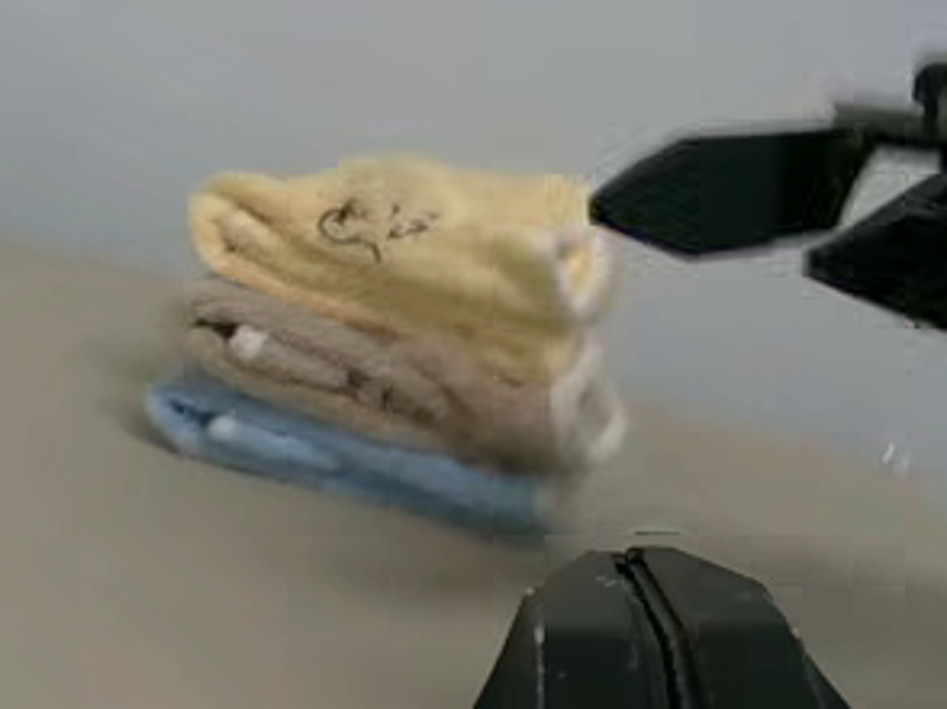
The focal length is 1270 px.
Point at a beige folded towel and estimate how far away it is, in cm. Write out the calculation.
Pixel: (401, 365)
Edge pixels: (189, 346), (621, 417)
Size in the image = sqrt((621 - 189)^2 + (417 - 346)^2) = 438 px
Actual size ≈ 17.8 cm
Distance = focal length * actual size / size in the image = 1270 * 17.8 / 438 = 51.6 cm
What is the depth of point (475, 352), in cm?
49.7
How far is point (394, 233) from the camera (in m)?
0.502
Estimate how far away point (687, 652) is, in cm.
7.6
